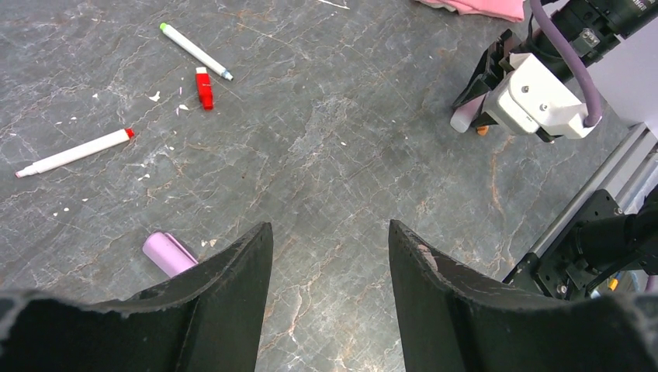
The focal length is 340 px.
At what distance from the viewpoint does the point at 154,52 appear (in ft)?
1.03

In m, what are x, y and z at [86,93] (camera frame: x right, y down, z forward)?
(-0.212, -0.080, 0.284)

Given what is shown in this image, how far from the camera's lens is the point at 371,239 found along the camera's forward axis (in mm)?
333

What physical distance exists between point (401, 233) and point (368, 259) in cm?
21.0

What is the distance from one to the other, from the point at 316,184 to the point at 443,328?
262 millimetres

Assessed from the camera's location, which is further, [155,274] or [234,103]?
[234,103]

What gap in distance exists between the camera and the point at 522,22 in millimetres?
534

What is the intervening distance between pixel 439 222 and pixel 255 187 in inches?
7.87

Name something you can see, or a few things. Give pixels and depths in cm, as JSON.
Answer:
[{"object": "green-ended pen", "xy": [195, 51], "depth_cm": 32.1}, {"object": "red-ended pen", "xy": [74, 153], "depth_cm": 26.1}, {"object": "red cap", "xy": [130, 133], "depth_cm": 28.0}, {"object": "purple cap", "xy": [169, 253], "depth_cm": 25.1}]

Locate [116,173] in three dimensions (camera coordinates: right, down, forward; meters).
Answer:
(-0.179, -0.011, 0.274)

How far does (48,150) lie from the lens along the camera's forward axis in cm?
26.2

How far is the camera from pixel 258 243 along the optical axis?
0.384 ft

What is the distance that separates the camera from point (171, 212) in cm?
27.9

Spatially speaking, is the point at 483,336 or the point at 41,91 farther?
the point at 41,91

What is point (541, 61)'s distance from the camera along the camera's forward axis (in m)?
0.30

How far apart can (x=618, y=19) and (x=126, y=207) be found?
423 millimetres

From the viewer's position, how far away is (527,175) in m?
0.43
